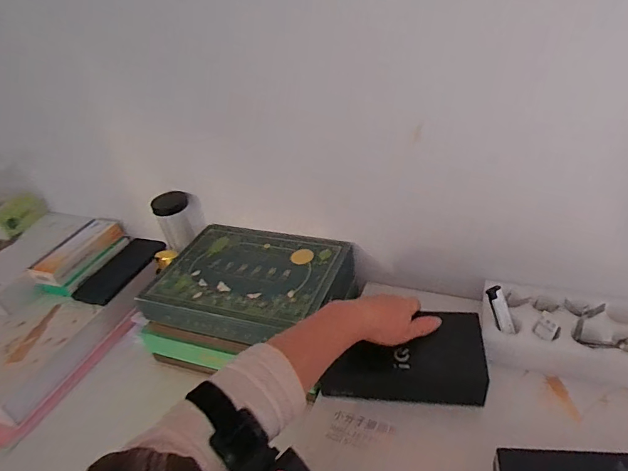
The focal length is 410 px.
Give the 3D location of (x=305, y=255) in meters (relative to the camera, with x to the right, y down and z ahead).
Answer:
(-0.010, 0.027, 0.577)

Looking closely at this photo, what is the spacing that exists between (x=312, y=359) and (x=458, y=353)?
177mm

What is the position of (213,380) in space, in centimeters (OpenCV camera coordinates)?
(-8.3, 12.1, 35.5)

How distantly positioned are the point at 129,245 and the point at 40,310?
0.16 metres

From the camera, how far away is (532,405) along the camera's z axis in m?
0.43

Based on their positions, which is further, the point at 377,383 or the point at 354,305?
the point at 377,383

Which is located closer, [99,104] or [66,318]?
[66,318]

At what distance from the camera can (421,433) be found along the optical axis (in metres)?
0.43

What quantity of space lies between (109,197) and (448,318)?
771 mm

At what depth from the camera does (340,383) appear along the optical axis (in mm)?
468

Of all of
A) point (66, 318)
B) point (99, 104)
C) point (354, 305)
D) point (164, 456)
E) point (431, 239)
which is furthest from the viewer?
point (99, 104)

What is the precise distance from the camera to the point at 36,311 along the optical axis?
2.200 feet

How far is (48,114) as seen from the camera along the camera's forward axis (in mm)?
745

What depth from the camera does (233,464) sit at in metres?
0.33

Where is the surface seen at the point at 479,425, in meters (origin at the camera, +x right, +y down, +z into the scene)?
(0.175, 0.200, 0.419)

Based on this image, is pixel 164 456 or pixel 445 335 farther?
pixel 445 335

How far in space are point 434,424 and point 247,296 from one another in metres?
0.26

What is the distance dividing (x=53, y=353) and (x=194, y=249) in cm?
23.2

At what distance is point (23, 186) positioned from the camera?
2.540 ft

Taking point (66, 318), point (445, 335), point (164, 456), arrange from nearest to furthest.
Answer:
point (164, 456) → point (445, 335) → point (66, 318)

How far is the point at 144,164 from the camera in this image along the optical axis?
0.94 metres

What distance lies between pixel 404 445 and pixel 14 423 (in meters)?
0.49

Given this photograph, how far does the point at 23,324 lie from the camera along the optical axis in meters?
0.66
